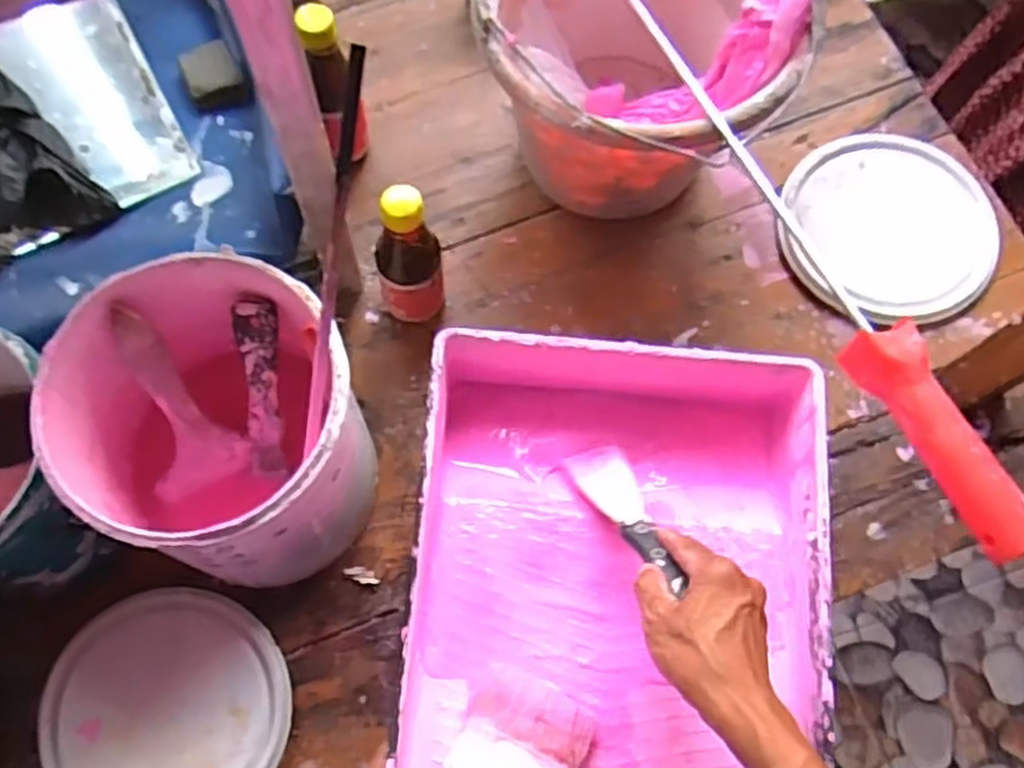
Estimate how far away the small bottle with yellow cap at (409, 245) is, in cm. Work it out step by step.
Edges: (402, 184), (413, 323)
Real size ≈ 10.8 cm
Size in the image = sqrt((413 - 402)^2 + (323 - 184)^2) = 139 px
Focal length ≈ 760 px
Distance = focal length * real size / size in the image = 760 * 10.8 / 139 = 59.1 cm
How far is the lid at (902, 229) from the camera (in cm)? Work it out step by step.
Edges: (776, 231), (1001, 231)
Real size ≈ 19.4 cm
Size in the image = 1001 - 776 = 225 px
Distance = focal length * real size / size in the image = 760 * 19.4 / 225 = 65.5 cm
